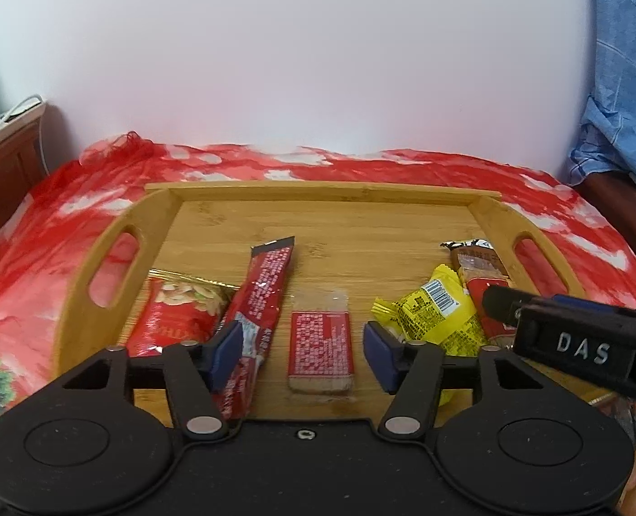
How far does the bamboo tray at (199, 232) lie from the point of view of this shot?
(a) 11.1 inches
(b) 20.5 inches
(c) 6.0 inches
(a)
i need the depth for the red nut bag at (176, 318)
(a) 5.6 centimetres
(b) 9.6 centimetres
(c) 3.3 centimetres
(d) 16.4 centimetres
(d)
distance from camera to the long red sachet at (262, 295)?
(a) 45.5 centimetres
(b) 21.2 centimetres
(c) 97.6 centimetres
(b)
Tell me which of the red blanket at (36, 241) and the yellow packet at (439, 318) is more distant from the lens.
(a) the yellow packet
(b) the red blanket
(b)
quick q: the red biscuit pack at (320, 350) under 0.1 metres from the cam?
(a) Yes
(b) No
(b)
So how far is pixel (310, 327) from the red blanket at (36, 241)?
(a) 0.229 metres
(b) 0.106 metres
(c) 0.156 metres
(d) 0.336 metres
(d)
